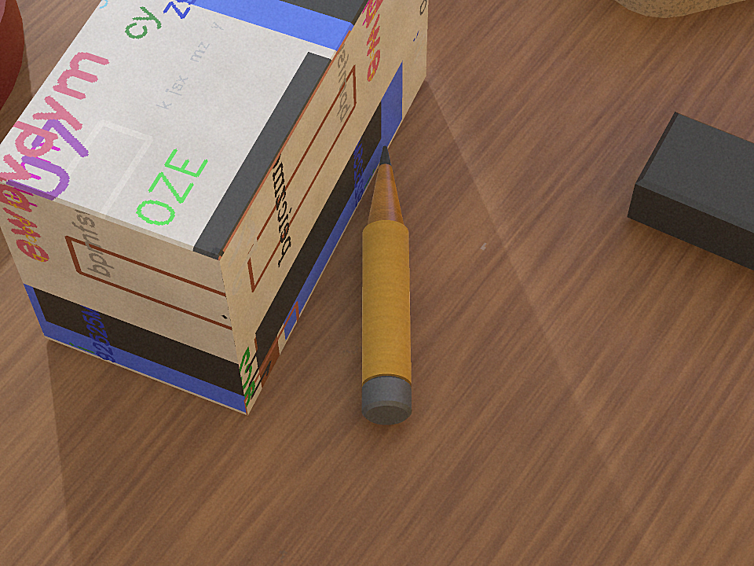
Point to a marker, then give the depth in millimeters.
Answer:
[386, 306], 388 millimeters

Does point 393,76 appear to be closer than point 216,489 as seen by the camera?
No

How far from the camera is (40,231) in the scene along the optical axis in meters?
0.34

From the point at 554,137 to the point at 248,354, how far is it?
12.6 cm

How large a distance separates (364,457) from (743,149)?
0.14m

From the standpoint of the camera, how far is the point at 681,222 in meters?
0.41

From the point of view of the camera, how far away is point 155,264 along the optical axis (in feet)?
1.10

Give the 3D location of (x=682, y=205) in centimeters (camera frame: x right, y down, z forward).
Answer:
(8.5, -2.1, 40.0)

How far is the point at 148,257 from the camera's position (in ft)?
1.09

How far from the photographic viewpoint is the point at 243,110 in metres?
0.34

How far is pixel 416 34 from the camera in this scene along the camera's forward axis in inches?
16.50

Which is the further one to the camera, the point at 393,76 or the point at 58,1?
the point at 58,1

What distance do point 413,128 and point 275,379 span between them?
94mm

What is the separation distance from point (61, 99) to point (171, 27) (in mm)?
33

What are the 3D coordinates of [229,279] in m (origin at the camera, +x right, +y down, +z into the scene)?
(-0.034, -0.001, 0.332)

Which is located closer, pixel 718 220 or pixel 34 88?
pixel 718 220

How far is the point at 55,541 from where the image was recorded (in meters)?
0.37

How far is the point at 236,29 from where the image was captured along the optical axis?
0.36 metres
